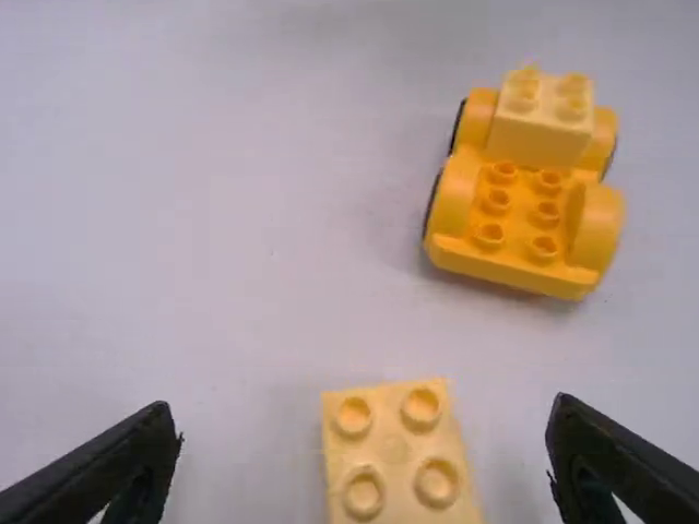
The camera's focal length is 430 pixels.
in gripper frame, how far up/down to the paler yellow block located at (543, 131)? Up: 5.0 centimeters
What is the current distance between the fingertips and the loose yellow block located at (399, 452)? Around 1.2 centimeters
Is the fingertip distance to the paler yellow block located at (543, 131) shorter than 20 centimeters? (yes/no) Yes
